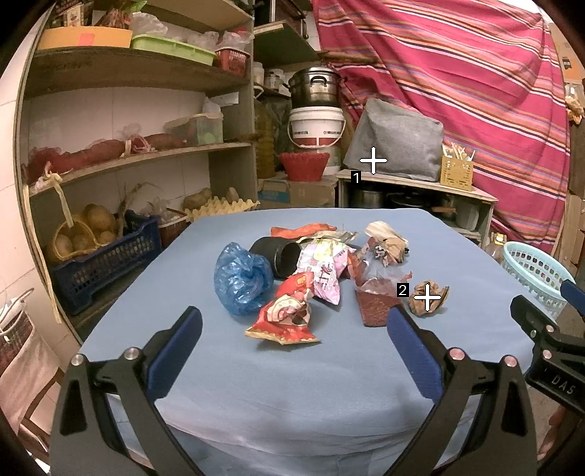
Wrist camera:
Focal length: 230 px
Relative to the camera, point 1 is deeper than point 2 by 0.786m.
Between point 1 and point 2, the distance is 0.946m.
